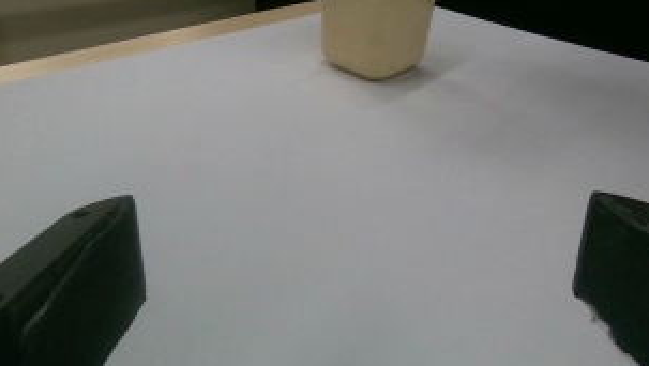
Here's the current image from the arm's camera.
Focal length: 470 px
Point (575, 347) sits 20.6 centimeters from the camera.
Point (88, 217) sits 7.5 centimeters from the camera.
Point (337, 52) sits 43.5 centimeters from the camera.
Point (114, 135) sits 32.3 centimeters from the camera.
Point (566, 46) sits 55.5 centimeters from the camera.
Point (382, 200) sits 28.5 centimeters from the camera.
